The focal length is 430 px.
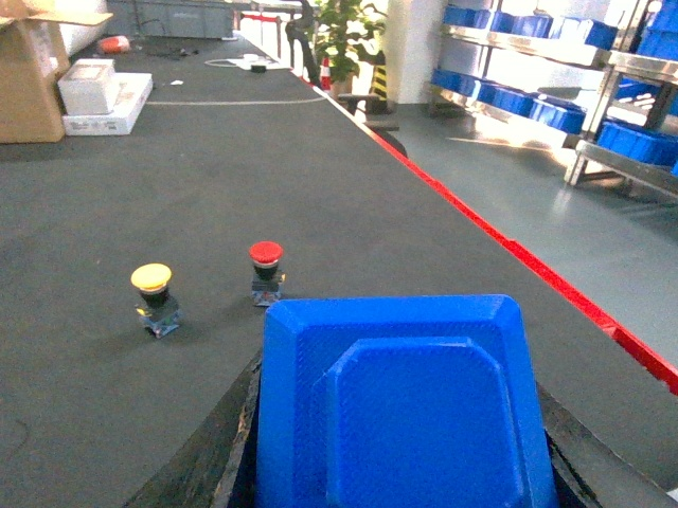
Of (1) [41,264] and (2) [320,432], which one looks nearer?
(2) [320,432]

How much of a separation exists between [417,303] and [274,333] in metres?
0.025

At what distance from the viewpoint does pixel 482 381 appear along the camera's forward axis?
2.60 inches

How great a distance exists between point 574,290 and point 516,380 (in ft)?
2.135

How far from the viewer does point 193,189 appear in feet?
2.723

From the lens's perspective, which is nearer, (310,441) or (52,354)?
(310,441)

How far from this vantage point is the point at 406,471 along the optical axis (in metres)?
0.063

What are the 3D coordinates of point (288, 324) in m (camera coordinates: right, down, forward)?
(-0.010, 0.010, 0.069)

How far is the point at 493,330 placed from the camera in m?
0.071

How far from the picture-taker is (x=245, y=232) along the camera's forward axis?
70.7 centimetres

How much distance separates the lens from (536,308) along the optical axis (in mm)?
589

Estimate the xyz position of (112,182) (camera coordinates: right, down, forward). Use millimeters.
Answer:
(-460, -162, 829)

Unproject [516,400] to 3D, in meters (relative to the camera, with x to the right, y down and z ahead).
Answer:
(0.026, 0.021, 0.066)

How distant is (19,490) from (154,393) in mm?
119

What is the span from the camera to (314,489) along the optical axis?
6.5 centimetres

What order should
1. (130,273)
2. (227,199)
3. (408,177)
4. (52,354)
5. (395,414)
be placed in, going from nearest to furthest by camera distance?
(395,414), (52,354), (130,273), (227,199), (408,177)

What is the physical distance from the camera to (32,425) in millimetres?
384

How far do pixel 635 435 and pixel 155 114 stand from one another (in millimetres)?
1303

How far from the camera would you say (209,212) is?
29.82 inches

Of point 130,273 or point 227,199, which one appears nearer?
point 130,273

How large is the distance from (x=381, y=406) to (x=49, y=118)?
1.166m

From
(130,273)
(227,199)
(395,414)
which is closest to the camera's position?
(395,414)

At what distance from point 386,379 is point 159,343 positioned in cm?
47.3
